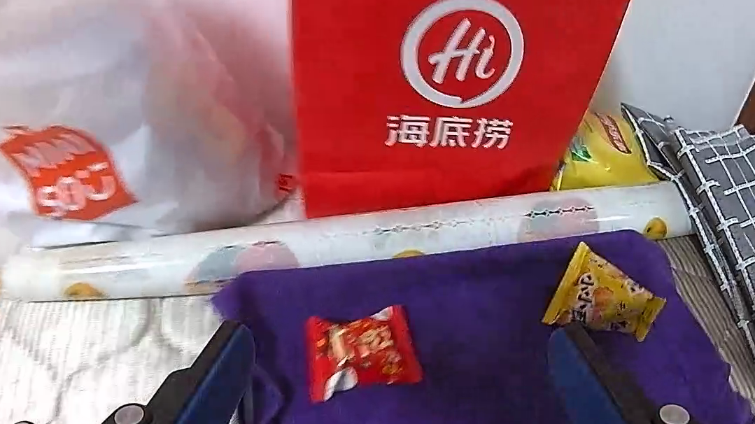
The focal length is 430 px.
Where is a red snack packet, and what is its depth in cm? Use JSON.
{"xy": [364, 352], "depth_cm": 25.1}
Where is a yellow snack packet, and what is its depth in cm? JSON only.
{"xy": [597, 295], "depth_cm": 28.4}
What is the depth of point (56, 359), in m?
0.231
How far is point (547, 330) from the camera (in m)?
0.302
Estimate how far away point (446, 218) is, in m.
0.316
